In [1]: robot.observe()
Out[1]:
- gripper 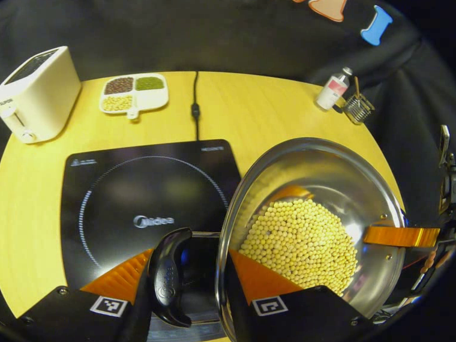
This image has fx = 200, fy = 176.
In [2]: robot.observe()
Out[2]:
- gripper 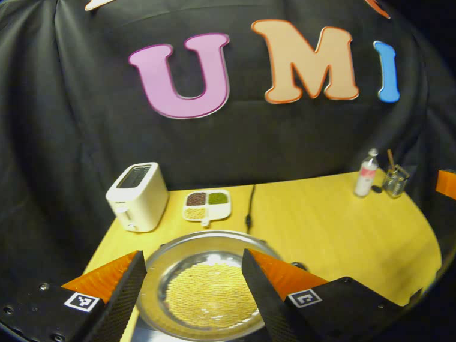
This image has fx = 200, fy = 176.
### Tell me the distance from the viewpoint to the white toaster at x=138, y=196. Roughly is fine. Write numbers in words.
Four hundred fifty-nine millimetres.

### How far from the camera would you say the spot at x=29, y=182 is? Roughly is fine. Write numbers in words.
Three hundred forty-nine millimetres.

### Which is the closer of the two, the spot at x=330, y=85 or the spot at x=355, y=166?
The spot at x=330, y=85.

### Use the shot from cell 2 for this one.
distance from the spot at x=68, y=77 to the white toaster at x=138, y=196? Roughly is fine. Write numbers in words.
Five hundred sixty-one millimetres.

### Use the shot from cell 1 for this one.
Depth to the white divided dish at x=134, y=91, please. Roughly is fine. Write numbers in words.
Three hundred sixty-five millimetres.

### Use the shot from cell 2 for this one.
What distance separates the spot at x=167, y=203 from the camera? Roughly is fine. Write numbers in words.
Six hundred fifty-seven millimetres.

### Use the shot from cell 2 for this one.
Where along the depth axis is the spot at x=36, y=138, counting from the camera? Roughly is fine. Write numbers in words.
Three hundred seventy-five millimetres.

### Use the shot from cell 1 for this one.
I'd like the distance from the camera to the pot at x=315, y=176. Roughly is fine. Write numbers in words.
Two hundred fourteen millimetres.

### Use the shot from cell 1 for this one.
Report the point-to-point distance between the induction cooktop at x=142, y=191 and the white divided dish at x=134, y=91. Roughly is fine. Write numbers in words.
Two hundred ninety-five millimetres.

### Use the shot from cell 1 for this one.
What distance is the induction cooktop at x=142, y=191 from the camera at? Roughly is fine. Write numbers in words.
Two hundred twenty-three millimetres.

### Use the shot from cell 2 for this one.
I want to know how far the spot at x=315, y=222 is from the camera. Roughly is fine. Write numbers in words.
Five hundred thirty-one millimetres.

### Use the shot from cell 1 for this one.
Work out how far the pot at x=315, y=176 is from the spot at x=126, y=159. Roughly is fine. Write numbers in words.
Two hundred forty-seven millimetres.

